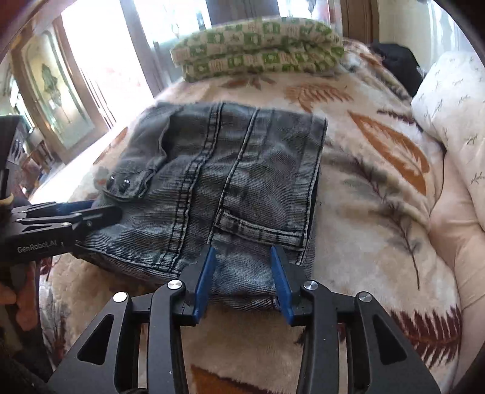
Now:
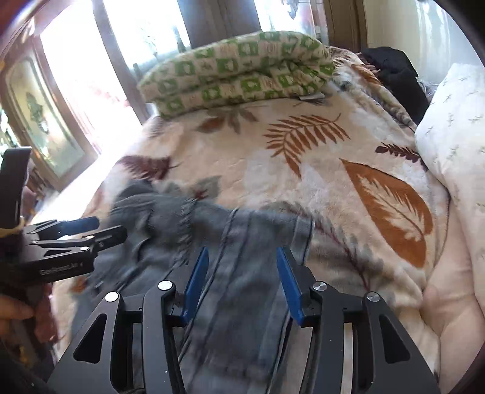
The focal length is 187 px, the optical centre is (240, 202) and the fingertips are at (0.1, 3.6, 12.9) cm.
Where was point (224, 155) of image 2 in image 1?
[248, 101]
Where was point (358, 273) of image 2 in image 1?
[366, 178]
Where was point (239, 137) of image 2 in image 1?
[260, 91]
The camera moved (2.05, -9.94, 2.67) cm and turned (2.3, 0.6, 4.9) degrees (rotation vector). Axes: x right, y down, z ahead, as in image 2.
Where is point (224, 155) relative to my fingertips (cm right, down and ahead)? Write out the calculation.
In image 1: (248, 101)
Lens distortion: too large to triangulate
Depth by eye ≈ 28.7 cm
Right of the camera ≈ -2.6 cm
Down from the camera ≈ -7.4 cm
Offset = (right, down, depth) − fingertips = (-2.6, -7.4, 28.7) − (0.1, 3.6, 12.9) = (-2.7, -11.0, 15.8) cm
Between the fingers? no
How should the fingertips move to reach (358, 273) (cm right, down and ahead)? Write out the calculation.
In image 1: (366, 178)
Lens distortion: too large to triangulate
Depth by eye ≈ 14.4 cm
Right of the camera ≈ 11.3 cm
Down from the camera ≈ 6.8 cm
Offset = (right, down, depth) − fingertips = (11.3, 6.8, 14.4) − (0.1, 3.6, 12.9) = (11.2, 3.2, 1.5) cm
Between the fingers? no
